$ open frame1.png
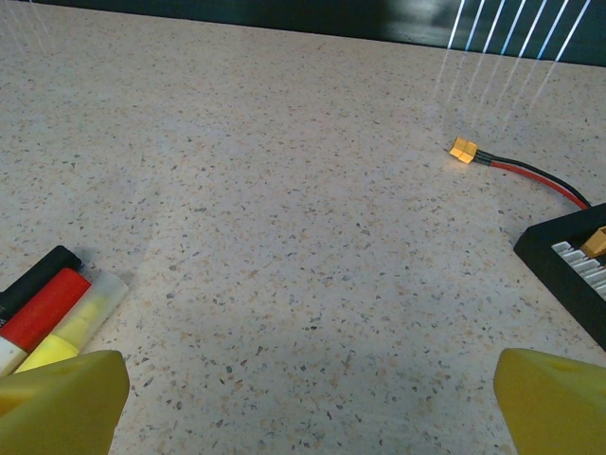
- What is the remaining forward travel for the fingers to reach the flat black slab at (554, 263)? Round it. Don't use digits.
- Ten centimetres.
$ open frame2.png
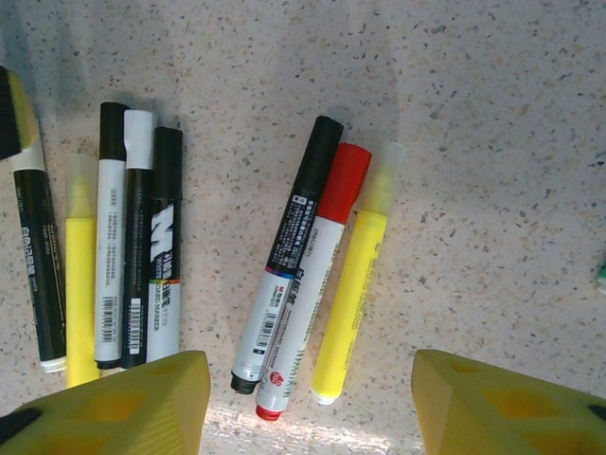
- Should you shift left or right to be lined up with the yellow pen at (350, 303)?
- Right.
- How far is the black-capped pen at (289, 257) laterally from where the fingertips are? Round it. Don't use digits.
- Left: one centimetre.
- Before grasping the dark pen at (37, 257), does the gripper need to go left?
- Yes.
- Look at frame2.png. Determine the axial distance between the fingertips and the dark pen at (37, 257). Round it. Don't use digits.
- Eleven centimetres.
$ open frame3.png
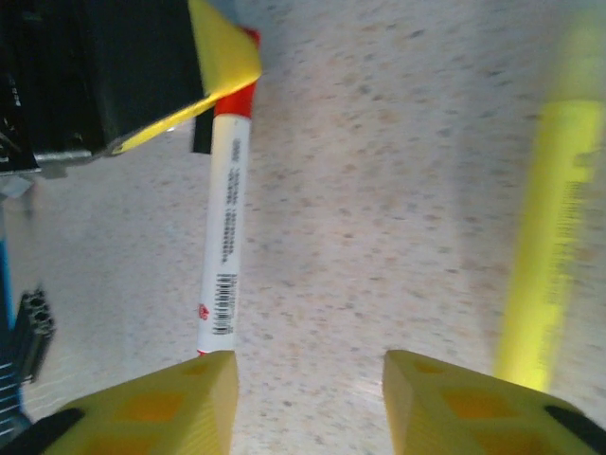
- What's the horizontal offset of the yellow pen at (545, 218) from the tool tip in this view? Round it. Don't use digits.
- Right: seven centimetres.
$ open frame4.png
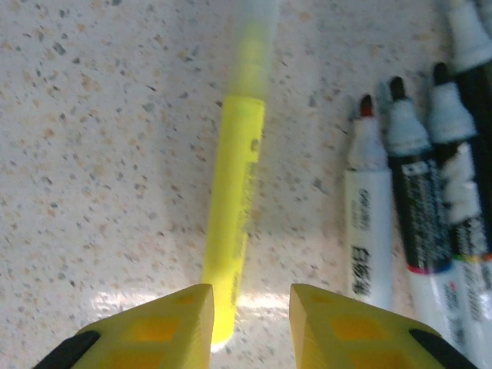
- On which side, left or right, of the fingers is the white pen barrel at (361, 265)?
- Right.
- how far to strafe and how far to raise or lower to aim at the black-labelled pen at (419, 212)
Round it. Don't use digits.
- Right: six centimetres, then up: two centimetres.
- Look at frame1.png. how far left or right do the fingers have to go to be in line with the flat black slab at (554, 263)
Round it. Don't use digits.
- Right: thirteen centimetres.
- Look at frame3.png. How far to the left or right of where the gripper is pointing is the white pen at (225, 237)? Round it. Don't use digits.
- Left: three centimetres.
